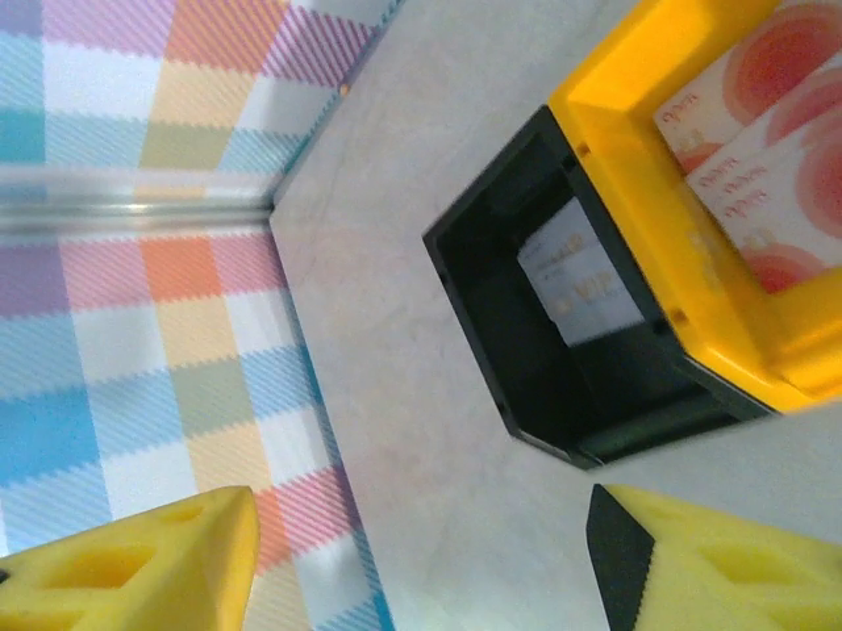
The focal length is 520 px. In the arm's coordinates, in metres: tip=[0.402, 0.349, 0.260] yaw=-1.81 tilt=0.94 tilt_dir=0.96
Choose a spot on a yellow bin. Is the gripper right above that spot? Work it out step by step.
Yellow bin: pixel (776, 345)
Where the gripper would land: (805, 346)
Error right in the picture: about -0.012 m
Error up in the picture: about -0.002 m
Picture right, in the arm's axes = (cos(yaw), sin(yaw)) = (cos(-1.81), sin(-1.81)) = (-0.237, -0.972)
Picture up, in the arm's axes = (-sin(yaw), cos(yaw)) = (0.972, -0.237)
Move = error right * picture right + error up * picture up = -0.012 * (-0.237, -0.972) + (-0.002) * (0.972, -0.237) = (0.001, 0.012) m
Target = tip + move = (0.402, 0.349) + (0.001, 0.012) = (0.403, 0.361) m
Distance to move = sqrt(0.001^2 + 0.012^2) = 0.012 m
Lined up (within 0.02 m)? 0.012 < 0.02, so yes
